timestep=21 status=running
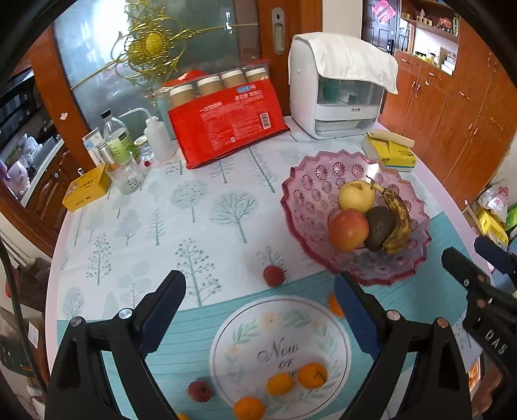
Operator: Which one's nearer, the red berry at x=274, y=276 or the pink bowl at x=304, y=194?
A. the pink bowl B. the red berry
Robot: B. the red berry
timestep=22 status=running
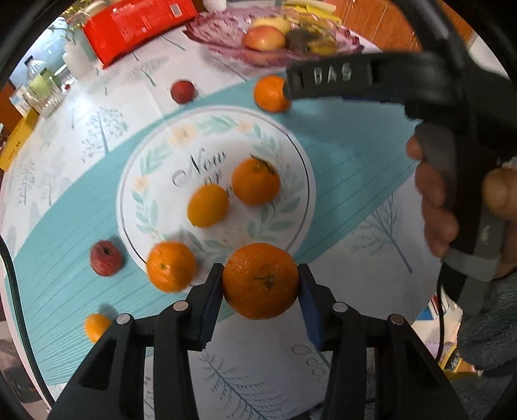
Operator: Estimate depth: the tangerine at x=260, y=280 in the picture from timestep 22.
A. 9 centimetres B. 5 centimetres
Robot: A. 9 centimetres
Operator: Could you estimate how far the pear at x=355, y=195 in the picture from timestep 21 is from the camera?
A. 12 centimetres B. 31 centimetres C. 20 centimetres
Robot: B. 31 centimetres
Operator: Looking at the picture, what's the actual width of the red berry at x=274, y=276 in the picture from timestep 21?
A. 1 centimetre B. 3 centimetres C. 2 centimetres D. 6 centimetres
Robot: B. 3 centimetres
